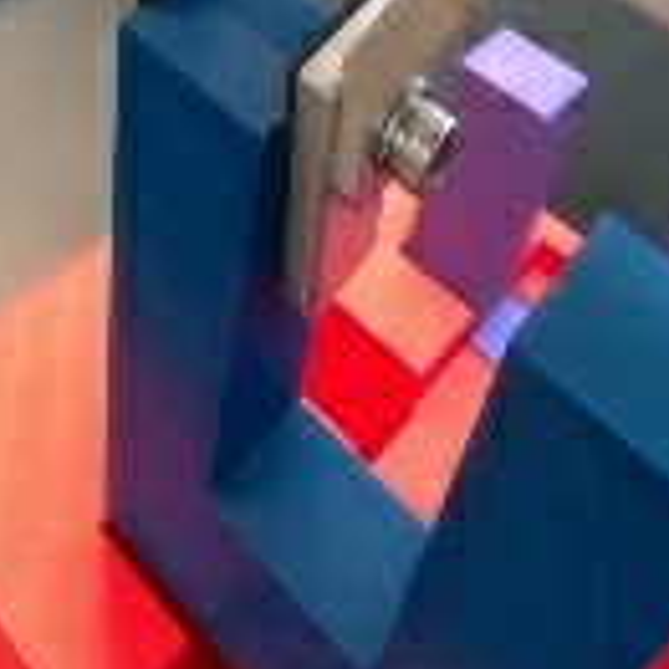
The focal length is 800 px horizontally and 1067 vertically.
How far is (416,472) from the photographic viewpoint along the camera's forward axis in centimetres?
23.9

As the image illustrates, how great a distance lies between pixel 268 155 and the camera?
119 millimetres

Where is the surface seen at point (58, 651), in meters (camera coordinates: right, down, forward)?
(-0.061, 0.053, 0.168)

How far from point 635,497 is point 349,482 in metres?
0.075

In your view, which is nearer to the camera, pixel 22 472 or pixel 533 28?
pixel 22 472

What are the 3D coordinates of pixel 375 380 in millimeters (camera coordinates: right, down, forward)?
(12, 11, 262)

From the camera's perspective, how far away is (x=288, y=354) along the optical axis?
0.156 metres

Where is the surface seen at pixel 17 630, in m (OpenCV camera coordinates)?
(-0.070, 0.050, 0.168)

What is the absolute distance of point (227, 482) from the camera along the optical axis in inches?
6.24

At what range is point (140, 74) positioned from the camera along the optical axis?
12.5 centimetres

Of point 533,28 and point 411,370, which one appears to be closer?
point 411,370

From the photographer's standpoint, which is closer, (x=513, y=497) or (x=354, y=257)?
(x=513, y=497)

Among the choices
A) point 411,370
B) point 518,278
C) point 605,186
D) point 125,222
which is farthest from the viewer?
point 605,186

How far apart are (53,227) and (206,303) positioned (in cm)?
22.1

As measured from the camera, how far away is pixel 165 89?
0.123 m

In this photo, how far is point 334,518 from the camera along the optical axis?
0.162 metres

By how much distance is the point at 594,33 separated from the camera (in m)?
0.374

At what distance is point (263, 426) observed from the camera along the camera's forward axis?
0.537 ft

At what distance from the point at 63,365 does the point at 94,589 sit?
2.23 inches

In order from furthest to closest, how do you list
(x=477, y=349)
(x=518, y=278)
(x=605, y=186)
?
(x=605, y=186) > (x=518, y=278) > (x=477, y=349)

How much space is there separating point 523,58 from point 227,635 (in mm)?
166

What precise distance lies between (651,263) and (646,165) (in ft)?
0.897
